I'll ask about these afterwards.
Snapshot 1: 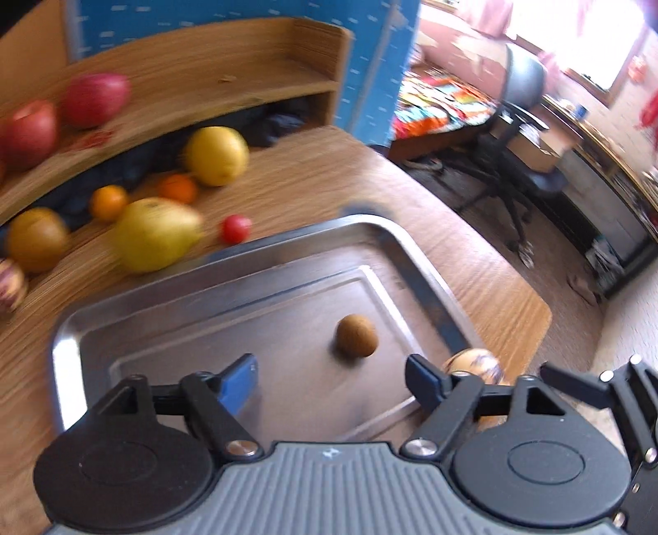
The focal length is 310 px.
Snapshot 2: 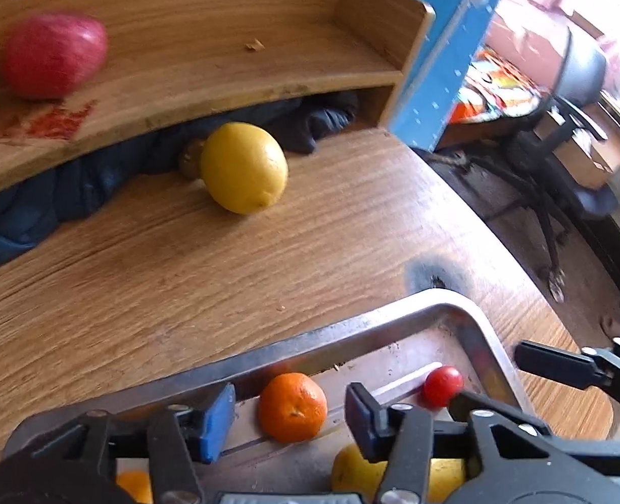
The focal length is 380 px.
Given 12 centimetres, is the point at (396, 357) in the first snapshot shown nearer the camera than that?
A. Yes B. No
B.
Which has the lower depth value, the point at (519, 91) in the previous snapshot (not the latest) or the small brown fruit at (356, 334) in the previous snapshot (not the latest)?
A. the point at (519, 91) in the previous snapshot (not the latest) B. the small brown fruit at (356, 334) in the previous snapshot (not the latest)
B.
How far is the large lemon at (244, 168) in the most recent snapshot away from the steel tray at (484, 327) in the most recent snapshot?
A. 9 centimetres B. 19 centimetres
B.
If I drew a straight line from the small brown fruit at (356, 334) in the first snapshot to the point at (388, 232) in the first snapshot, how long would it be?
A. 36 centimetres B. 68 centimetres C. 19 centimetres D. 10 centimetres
D.
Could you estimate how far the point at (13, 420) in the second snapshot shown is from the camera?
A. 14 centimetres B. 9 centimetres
A.
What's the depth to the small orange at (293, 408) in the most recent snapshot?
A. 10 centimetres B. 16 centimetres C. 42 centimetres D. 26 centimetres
B.
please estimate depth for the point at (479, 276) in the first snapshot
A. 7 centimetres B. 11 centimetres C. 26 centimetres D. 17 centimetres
C.
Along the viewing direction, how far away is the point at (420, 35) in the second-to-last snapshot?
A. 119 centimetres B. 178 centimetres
B.
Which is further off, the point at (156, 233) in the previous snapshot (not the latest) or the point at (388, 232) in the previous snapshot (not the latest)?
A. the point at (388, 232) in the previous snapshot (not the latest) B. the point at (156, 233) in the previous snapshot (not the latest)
A.
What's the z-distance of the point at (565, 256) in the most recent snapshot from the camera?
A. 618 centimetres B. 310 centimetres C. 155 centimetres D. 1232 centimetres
C.
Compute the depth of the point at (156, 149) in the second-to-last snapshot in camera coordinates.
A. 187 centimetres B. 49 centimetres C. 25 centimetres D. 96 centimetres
C.
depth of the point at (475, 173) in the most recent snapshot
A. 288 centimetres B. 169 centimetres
B.
